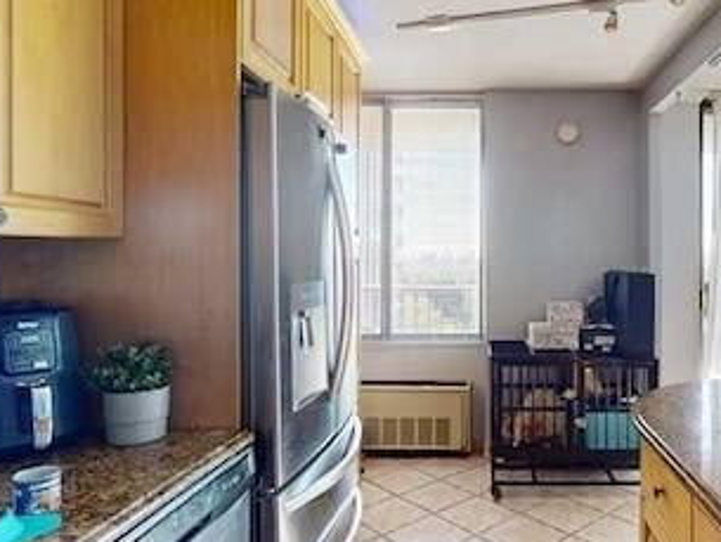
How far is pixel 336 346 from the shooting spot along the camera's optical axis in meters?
2.01

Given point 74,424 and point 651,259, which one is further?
point 651,259

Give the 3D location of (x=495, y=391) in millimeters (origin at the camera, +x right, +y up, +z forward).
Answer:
(740, -650, 3475)

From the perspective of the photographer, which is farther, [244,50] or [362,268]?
[362,268]

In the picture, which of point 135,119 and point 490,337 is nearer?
point 135,119

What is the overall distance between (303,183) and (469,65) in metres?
2.03

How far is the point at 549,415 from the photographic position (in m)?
3.45

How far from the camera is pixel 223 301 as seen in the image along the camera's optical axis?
1.70m

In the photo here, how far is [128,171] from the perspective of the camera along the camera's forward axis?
5.75 feet

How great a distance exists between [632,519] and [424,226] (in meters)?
2.11

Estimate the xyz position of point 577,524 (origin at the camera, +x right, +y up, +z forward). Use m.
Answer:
(1.01, -1.17, 2.92)

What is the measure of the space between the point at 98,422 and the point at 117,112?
0.74 metres

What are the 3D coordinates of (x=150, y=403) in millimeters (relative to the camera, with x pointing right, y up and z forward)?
(-451, -296, 1610)

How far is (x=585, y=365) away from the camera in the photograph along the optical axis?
3.34 metres

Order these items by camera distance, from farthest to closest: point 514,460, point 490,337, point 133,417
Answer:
1. point 490,337
2. point 514,460
3. point 133,417

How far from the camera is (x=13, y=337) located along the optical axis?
1551mm

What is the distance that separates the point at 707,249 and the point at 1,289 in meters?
3.24

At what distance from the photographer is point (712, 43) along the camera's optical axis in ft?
8.11

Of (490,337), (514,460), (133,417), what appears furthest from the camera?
(490,337)

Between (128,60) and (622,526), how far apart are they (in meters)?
2.68

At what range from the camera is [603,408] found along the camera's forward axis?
3360 mm

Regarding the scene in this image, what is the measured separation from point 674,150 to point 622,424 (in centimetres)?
157

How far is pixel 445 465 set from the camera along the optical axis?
382cm
